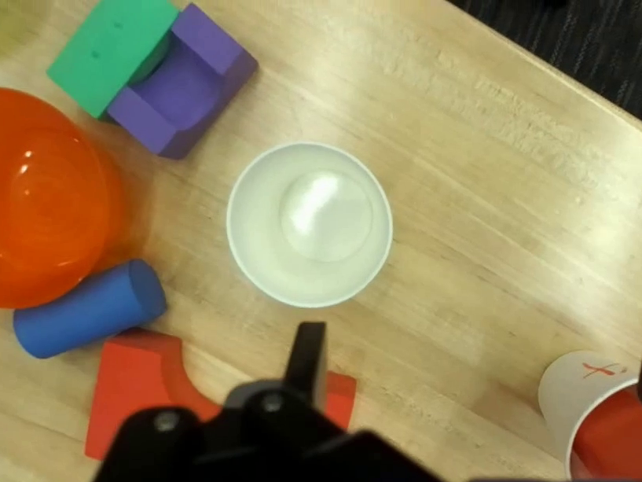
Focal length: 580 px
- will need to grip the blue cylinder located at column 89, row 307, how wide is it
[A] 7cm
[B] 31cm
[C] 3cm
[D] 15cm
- [C] 3cm
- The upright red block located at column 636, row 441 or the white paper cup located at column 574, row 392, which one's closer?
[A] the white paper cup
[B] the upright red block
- [B] the upright red block
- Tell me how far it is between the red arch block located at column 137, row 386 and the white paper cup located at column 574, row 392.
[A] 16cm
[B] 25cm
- [B] 25cm
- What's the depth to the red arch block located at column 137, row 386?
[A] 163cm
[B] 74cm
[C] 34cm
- [C] 34cm
